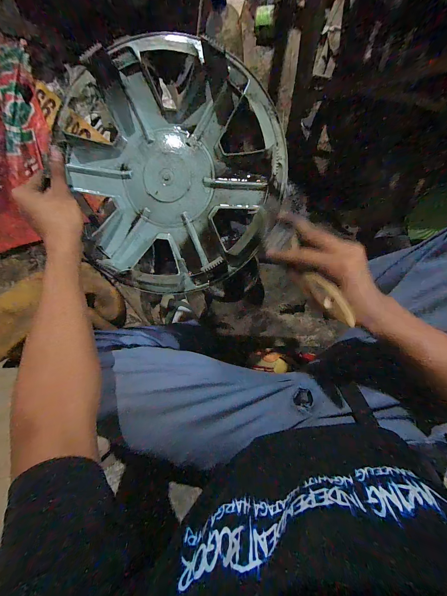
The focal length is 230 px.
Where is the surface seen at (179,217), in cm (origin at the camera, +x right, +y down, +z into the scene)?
(-7.0, -13.0, 36.9)

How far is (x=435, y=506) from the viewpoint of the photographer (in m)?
0.207

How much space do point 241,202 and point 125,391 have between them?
1.126 feet

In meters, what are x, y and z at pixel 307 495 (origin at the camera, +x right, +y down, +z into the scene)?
(0.087, 0.203, 0.239)

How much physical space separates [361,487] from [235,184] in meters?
0.416

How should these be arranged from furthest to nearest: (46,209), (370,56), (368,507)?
(370,56), (46,209), (368,507)

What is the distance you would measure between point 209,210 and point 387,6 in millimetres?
605

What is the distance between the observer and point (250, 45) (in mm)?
766

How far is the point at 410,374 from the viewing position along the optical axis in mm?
338

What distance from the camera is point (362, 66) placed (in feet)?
1.801

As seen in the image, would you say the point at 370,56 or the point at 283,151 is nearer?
the point at 283,151

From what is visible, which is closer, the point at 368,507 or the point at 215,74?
the point at 368,507

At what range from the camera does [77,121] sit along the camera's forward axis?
341mm

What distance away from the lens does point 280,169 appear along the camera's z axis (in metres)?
0.331

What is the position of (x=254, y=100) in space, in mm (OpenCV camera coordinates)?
(42, -268, 306)

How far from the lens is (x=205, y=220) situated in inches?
14.55

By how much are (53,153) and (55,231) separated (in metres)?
0.104

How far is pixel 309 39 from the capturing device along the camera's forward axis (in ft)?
2.021

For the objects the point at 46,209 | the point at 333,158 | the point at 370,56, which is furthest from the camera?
the point at 333,158

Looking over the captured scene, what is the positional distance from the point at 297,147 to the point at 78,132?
688 millimetres

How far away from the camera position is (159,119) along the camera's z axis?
349 mm

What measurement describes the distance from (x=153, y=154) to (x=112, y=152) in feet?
0.216

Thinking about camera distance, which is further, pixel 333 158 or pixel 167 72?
pixel 333 158
